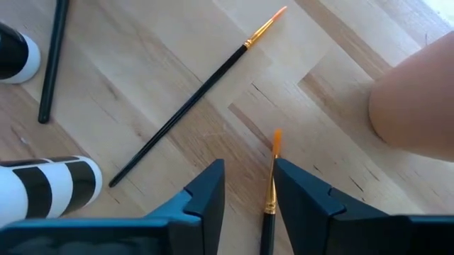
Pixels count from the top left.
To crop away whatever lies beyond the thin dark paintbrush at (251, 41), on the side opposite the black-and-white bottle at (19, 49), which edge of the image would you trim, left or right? right
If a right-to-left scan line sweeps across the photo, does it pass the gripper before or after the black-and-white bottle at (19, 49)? before
